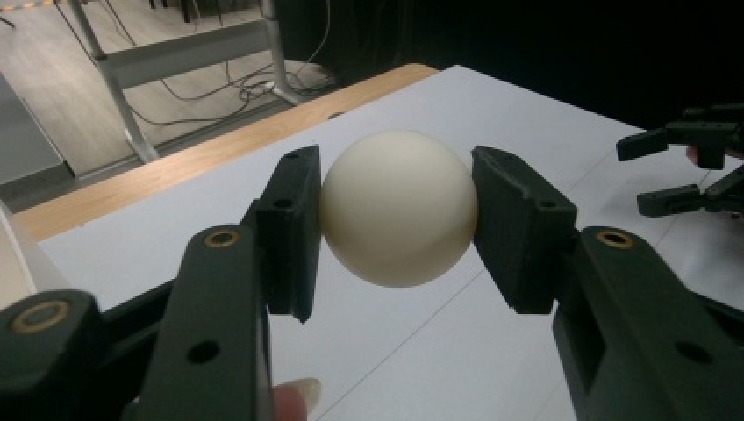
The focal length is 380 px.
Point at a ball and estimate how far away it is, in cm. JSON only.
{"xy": [399, 200], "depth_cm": 9.9}
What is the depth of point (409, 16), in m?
1.503
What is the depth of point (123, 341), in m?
0.069
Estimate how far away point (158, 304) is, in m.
0.077
